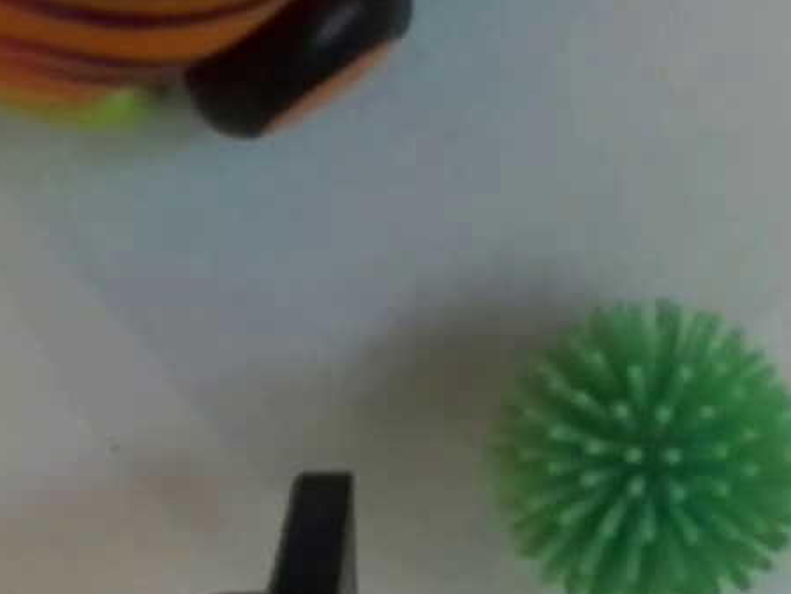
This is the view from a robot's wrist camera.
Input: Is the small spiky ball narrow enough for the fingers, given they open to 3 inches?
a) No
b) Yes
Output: b)
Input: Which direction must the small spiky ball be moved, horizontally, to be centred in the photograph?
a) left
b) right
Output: a)
